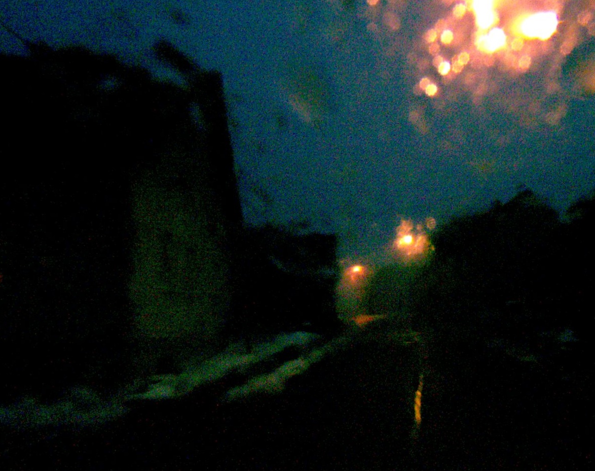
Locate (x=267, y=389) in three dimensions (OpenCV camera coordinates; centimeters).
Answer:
(-60, 304, 912)

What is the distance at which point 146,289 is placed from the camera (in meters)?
10.6

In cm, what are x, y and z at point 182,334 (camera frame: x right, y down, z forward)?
(-303, 269, 1297)

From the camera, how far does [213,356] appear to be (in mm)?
15394

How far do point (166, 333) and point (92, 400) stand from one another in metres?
3.02

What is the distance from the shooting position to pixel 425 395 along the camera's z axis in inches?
313

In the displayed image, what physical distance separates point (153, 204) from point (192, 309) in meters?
4.03

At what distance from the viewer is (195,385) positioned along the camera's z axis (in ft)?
33.0

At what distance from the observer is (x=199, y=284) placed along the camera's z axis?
15046mm

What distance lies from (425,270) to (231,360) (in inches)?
1524

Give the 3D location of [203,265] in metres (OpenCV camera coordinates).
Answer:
(-2.90, 1.01, 15.57)

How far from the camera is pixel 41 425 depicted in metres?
6.97

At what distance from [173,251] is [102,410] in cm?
501

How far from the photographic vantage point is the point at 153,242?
11.2 m

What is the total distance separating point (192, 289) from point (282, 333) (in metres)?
7.33

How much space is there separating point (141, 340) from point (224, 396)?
2168 millimetres

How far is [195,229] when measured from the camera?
48.3ft

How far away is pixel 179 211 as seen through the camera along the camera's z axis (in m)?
13.2
